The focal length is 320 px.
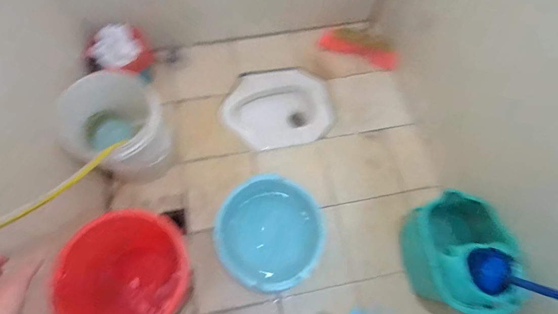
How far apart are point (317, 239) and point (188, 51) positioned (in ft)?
3.586

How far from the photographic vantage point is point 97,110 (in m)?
1.220

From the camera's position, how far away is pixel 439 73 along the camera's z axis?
136.1 cm

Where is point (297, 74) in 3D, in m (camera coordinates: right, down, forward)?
(0.087, -0.387, 1.514)

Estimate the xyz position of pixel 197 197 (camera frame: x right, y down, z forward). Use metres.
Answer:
(-0.347, 0.173, 1.365)

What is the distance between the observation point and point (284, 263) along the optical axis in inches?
43.77

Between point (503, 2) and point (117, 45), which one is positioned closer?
point (503, 2)

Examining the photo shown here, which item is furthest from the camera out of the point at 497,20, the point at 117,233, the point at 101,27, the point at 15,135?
the point at 101,27

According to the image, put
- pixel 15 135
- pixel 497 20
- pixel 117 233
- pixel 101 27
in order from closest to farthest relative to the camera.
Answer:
pixel 117 233
pixel 15 135
pixel 497 20
pixel 101 27

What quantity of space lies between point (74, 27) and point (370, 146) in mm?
1259

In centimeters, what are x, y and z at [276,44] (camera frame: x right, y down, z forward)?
(-1.2, -58.8, 168.1)

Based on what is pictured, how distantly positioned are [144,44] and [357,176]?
3.575ft

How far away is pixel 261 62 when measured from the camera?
1700 millimetres

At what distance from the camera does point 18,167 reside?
1.092 metres

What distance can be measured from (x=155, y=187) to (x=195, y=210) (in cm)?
18.7

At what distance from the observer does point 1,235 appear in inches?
34.28

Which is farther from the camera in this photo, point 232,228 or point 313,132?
point 313,132

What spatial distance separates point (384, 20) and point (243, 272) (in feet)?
4.103

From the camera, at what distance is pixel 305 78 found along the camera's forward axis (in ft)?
4.959

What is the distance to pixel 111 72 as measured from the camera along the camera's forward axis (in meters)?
1.182

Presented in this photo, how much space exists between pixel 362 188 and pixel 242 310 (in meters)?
0.680

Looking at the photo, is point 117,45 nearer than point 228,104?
Yes

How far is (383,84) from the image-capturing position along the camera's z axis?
1.529 metres
